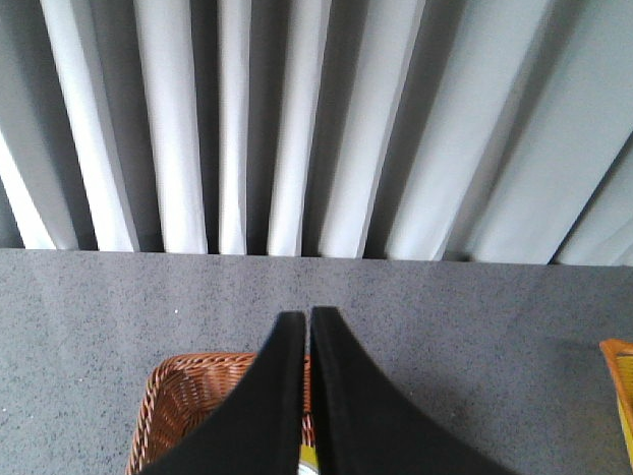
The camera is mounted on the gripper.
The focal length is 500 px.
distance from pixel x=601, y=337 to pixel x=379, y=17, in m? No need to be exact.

About 0.51 m apart.

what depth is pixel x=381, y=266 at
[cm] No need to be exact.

I'd estimate 75 cm.

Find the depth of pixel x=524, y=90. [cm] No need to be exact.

Estimated at 60 cm.

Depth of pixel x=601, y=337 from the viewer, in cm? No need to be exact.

Maybe 68 cm.

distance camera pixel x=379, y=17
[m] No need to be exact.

The depth is 0.49 m.

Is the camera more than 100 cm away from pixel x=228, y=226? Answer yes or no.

no

